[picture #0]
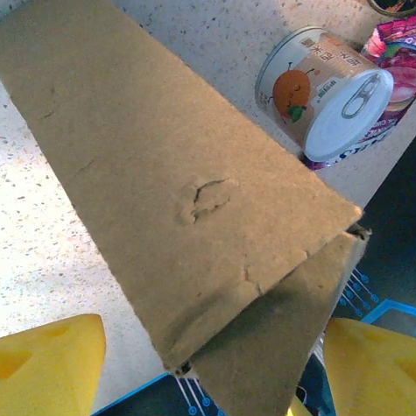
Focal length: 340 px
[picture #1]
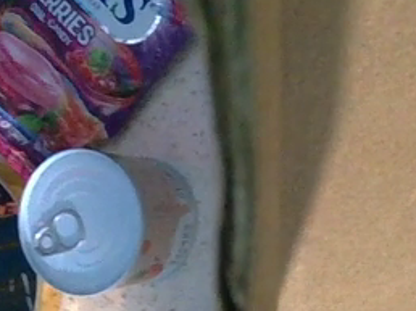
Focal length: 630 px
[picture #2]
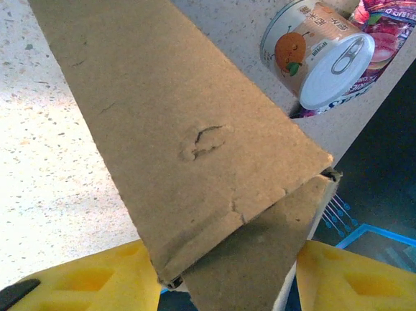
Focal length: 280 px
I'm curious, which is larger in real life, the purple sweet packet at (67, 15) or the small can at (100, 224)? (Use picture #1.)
The purple sweet packet.

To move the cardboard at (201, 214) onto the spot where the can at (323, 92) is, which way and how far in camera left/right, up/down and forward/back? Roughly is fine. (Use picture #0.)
7 cm right, 7 cm up and 13 cm forward.

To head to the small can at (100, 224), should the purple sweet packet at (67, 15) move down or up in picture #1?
Down.

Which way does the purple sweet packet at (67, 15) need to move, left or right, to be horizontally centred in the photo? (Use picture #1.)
Right.

